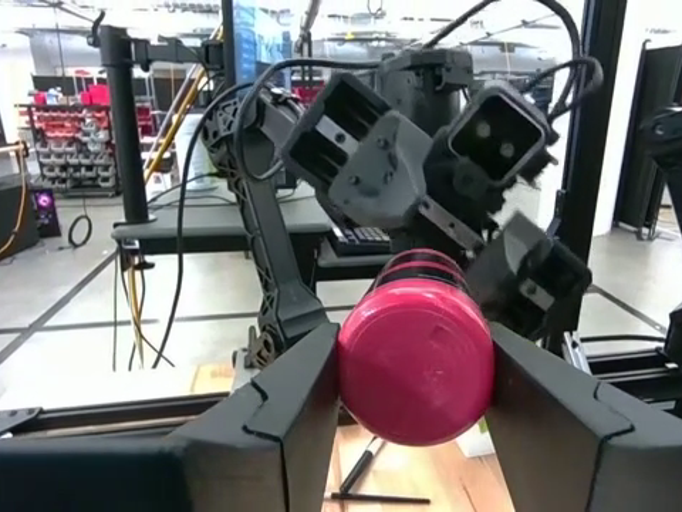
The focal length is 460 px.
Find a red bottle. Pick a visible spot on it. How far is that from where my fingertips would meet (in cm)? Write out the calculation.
Where the fingertips would meet: pixel (411, 340), depth ~ 11.0 cm
Red bottle: pixel (417, 354), depth ~ 8.9 cm
Forward = object depth - fingertip depth = 8.9 - 11.0 = -2.1 cm
Right of the fingertips ~ -0.1 cm
Down from the fingertips ~ -0.1 cm
Total distance = sqrt(forward**2 + right**2 + down**2) = sqrt((-2.1)**2 + (-0.1)**2 + (-0.1)**2) = 2.1 cm
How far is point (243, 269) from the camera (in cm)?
358.2
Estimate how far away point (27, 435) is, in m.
0.551
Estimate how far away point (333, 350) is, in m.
0.090
